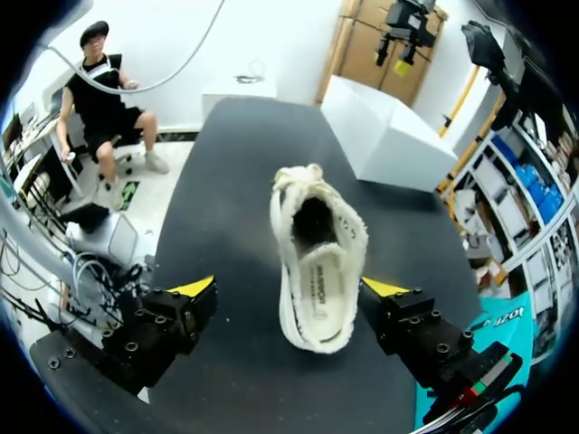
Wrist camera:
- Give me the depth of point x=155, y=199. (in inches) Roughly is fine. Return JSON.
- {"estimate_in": 42}
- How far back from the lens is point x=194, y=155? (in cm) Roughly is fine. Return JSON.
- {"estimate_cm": 34}
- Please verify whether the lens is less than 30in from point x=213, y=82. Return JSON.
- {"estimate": false}
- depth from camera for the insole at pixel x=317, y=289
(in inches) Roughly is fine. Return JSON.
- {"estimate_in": 8}
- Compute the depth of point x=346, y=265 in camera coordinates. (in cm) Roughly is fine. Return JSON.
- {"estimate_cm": 20}
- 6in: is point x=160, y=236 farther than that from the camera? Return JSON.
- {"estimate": true}
